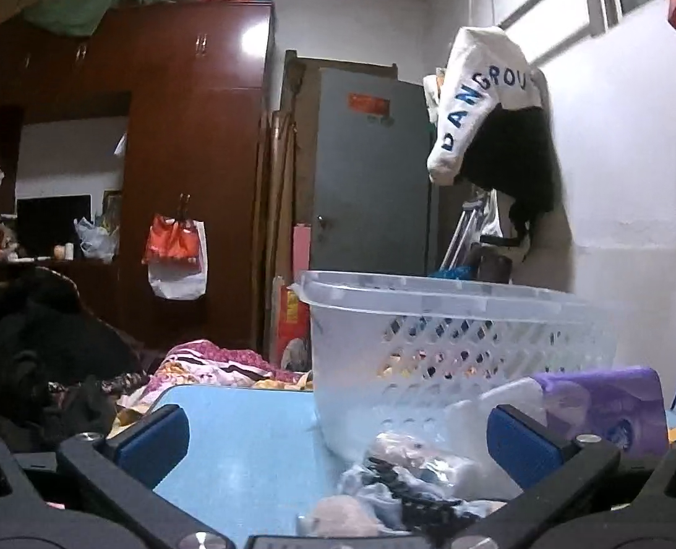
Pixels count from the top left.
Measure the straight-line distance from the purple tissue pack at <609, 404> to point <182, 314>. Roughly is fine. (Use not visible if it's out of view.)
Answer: 2.5 m
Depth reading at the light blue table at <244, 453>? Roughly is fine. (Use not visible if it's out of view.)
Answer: 0.3 m
